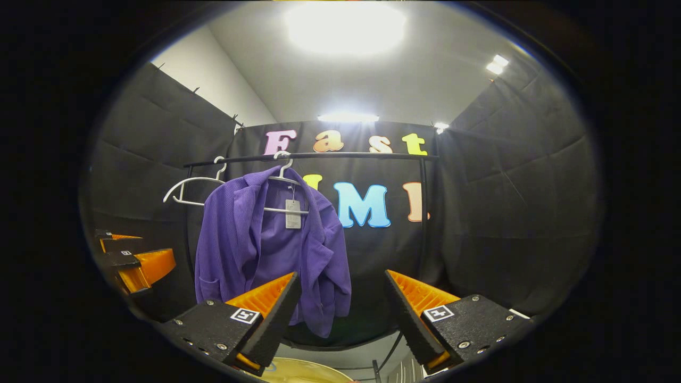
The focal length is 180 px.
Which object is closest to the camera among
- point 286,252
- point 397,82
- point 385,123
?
point 286,252

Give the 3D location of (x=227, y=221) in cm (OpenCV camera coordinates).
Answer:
(-26.3, 6.7, 32.4)

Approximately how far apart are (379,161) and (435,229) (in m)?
0.638

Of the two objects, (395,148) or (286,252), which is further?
(395,148)

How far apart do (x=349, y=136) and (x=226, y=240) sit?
3.911ft

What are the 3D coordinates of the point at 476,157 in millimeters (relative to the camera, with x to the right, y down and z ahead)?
(736, -232, 685)

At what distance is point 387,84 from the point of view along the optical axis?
198.7cm

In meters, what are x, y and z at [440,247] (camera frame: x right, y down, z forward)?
(0.616, 0.373, 0.891)

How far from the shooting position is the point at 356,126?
4.335 feet

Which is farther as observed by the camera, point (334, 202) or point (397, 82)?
point (397, 82)

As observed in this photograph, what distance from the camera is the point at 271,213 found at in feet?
1.484

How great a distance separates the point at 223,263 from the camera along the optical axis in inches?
12.53

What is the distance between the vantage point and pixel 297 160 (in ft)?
3.848

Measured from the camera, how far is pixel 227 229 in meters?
0.324

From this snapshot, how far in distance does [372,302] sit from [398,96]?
2.992 metres

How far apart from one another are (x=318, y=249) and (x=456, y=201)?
885mm

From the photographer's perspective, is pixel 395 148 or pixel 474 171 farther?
pixel 395 148

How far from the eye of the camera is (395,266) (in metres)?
0.853

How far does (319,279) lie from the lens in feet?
1.708

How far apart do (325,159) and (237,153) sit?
0.791 metres

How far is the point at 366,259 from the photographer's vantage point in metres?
0.872

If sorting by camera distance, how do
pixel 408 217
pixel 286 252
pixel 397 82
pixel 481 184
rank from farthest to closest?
pixel 397 82, pixel 408 217, pixel 481 184, pixel 286 252

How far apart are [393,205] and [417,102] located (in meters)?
2.452
